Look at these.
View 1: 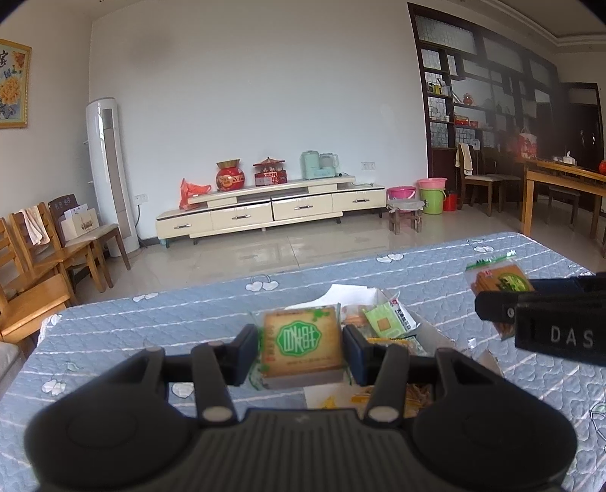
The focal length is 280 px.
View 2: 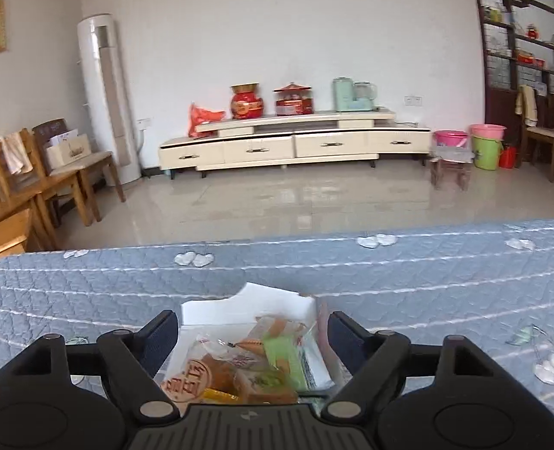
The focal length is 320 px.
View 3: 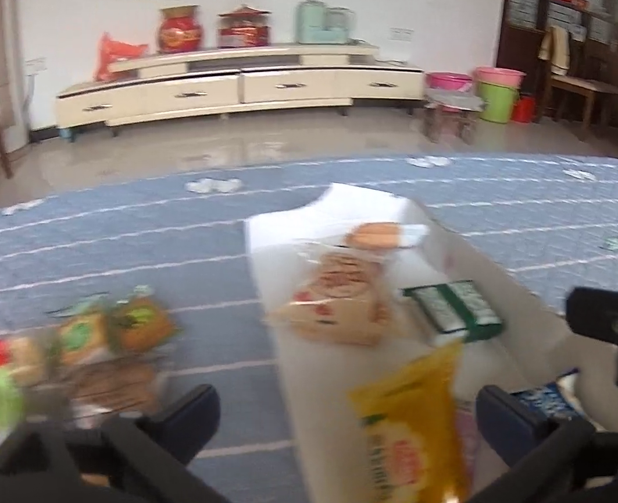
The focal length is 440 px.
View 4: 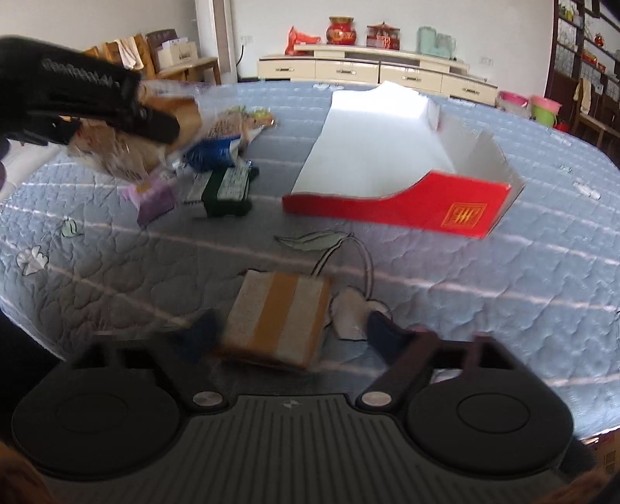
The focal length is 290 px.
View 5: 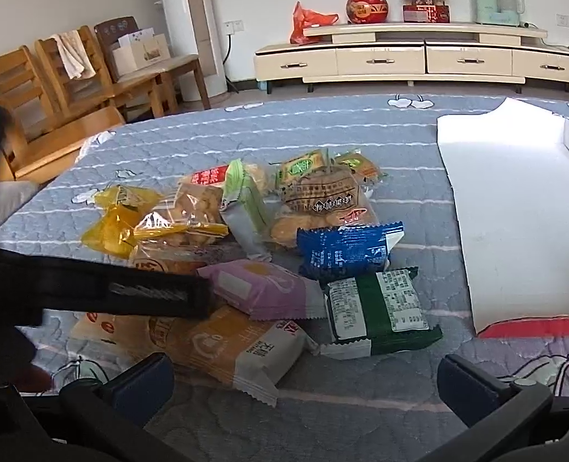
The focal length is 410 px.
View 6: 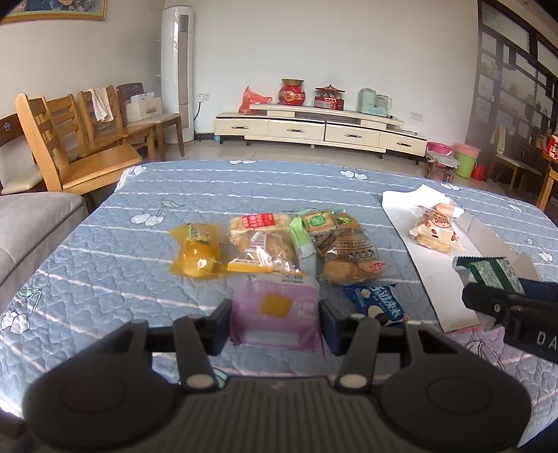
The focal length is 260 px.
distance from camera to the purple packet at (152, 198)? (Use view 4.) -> 0.23 meters.
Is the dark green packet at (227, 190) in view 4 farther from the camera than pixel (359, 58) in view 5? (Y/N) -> N.
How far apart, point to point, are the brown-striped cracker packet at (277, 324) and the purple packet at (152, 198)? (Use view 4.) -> 0.17 meters.
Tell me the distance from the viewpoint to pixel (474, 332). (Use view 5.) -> 0.19 meters.
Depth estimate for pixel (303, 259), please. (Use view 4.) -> 0.19 meters.
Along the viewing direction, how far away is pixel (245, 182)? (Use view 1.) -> 2.74 meters.
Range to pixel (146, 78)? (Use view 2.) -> 2.73 meters.
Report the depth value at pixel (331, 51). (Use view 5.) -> 2.42 meters.
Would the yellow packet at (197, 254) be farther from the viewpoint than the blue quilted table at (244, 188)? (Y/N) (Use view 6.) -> N.
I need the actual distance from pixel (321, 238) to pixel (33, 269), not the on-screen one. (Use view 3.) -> 0.29 meters.
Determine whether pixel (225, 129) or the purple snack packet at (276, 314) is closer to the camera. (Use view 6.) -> The purple snack packet at (276, 314).
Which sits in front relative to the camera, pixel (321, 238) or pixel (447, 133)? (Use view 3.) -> Pixel (321, 238).
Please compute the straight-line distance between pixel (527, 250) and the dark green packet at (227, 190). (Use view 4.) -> 0.25 meters.
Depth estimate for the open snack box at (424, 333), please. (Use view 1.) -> 0.33 meters.
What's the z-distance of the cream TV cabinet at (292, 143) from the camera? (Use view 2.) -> 2.77 meters.
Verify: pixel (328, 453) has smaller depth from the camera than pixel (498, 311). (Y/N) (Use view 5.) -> Y.
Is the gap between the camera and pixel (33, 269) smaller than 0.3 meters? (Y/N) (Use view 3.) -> N.
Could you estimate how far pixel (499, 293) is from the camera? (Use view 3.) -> 0.30 meters.
